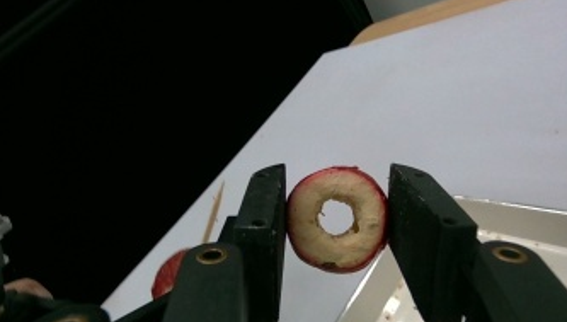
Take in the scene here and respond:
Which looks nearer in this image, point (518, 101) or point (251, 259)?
point (251, 259)

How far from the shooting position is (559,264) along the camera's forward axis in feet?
0.489

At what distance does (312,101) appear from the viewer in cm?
48.6

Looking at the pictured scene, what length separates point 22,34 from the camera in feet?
3.349

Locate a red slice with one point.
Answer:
[167, 275]

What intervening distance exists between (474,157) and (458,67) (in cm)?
12.0

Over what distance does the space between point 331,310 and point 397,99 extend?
0.210 m

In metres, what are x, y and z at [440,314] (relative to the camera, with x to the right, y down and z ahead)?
(0.031, 0.030, 0.070)

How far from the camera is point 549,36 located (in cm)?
26.4

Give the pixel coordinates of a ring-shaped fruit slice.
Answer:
[337,218]

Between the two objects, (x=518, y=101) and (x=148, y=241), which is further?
(x=148, y=241)

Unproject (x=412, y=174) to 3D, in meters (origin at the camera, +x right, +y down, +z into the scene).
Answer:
(0.032, 0.003, 0.089)

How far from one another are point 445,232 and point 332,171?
0.095 feet

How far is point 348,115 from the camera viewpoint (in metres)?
0.389

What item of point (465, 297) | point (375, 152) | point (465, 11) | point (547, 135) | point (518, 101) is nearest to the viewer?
point (465, 297)

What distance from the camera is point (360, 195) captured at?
8.2 centimetres

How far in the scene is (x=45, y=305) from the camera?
0.695 feet

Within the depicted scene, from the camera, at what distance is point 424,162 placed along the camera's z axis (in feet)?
0.841

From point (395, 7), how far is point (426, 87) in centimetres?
146.3
